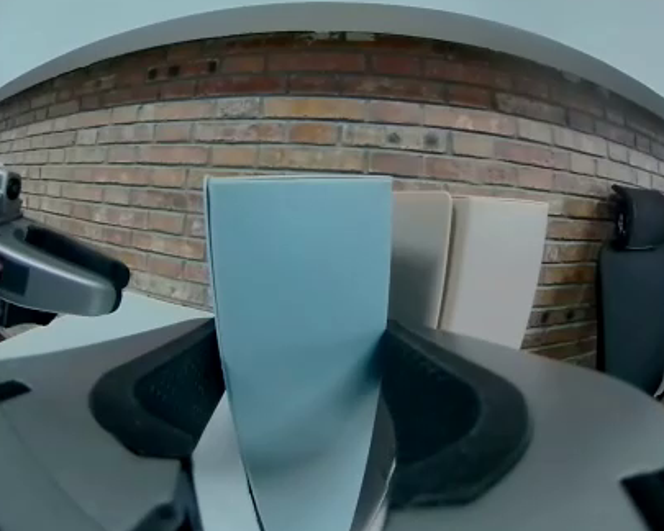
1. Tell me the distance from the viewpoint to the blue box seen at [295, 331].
It's about 3.1 in away.
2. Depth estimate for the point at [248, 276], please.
2.7 in.
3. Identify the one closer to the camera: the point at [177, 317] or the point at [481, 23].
the point at [481, 23]
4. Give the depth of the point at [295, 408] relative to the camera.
Estimated at 3.5 in.
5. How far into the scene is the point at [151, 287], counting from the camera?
Around 23.3 in.
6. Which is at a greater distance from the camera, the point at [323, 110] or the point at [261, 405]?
The point at [323, 110] is deeper.
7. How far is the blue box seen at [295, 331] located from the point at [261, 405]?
Approximately 1.4 in.
